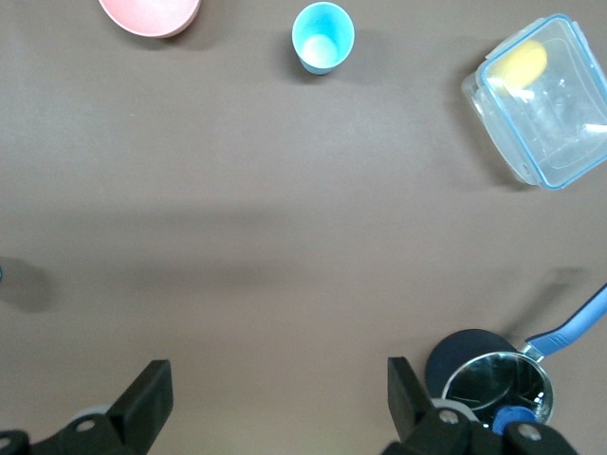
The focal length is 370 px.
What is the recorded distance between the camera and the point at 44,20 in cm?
51.2

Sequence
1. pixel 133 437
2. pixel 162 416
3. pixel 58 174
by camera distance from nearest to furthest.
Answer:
1. pixel 133 437
2. pixel 162 416
3. pixel 58 174

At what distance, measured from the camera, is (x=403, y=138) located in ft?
1.806

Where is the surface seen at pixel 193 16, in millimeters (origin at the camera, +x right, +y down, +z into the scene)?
(-153, -288, 492)

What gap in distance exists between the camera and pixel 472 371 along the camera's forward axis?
0.581 meters

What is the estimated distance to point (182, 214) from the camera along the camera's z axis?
565 mm

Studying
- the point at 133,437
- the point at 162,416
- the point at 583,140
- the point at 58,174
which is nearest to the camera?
the point at 133,437

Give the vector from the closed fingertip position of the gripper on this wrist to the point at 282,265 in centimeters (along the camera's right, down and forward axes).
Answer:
(-2.7, -0.1, 41.9)

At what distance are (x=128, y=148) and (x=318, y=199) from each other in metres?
0.295

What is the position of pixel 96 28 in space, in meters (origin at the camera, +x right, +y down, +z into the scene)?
(-0.297, -0.284, 0.515)

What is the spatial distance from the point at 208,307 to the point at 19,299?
11.95 inches

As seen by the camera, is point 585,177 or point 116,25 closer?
point 116,25

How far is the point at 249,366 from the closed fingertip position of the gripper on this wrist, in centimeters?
48.8

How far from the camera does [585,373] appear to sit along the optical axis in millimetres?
626

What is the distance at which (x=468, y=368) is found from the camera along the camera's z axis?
52.7 cm

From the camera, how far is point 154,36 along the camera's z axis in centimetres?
48.8

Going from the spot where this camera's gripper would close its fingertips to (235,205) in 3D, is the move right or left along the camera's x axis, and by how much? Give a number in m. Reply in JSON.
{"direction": "left", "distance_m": 0.097}

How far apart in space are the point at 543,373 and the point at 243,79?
0.618 metres

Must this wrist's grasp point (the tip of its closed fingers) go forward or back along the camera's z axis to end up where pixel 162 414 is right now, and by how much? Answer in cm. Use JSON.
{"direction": "back", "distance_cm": 2.5}

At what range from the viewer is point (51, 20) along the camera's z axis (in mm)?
512

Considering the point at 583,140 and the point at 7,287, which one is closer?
the point at 583,140

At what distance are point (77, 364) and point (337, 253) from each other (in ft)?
1.545

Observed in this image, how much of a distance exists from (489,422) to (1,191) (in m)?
0.843

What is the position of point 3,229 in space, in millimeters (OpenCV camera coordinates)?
(-469, 1, 564)

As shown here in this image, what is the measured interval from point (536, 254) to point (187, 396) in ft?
2.048

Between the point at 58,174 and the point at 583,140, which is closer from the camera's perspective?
the point at 583,140

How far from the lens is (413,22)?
0.521 metres
